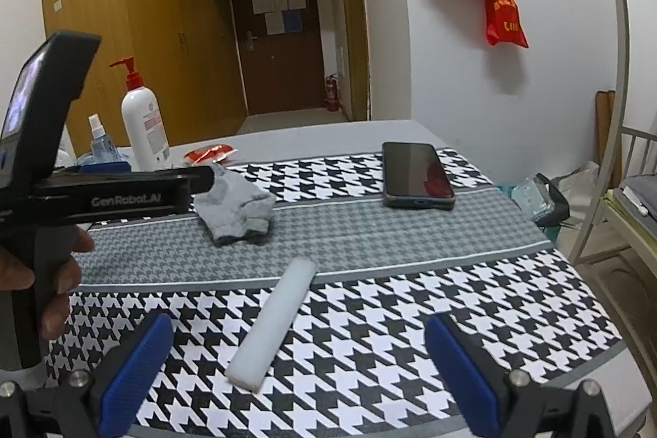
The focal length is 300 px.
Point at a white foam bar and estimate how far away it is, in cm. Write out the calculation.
Location: (275, 325)
Endpoints: (258, 315), (288, 330)
Apparent size = √((288 − 258)² + (330 − 315)²) = 34 px
True size ≈ 2.2 cm
Distance from the camera = focal length × true size ÷ apparent size = 300 × 2.2 ÷ 34 = 19.4 cm
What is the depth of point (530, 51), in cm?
98.5
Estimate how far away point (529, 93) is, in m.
1.113
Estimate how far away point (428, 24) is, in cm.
100.0
